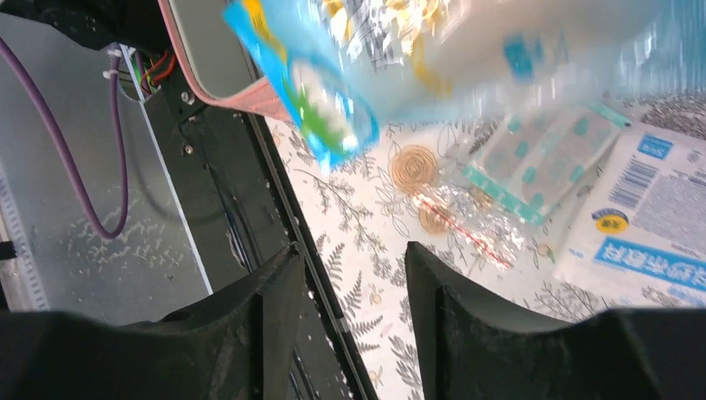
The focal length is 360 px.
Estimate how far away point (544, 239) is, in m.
0.258
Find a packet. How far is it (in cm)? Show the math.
Location: (636, 243)
Edges: (629, 298), (647, 125)
Span in pixels = sqrt((647 - 629)**2 + (298 - 125)**2) = 174 px
Physical span ~ 10.8 cm
Distance = focal length * physical span / span in pixels = 360 * 10.8 / 174 = 22.3 cm
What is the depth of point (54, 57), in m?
0.481
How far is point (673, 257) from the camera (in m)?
0.213
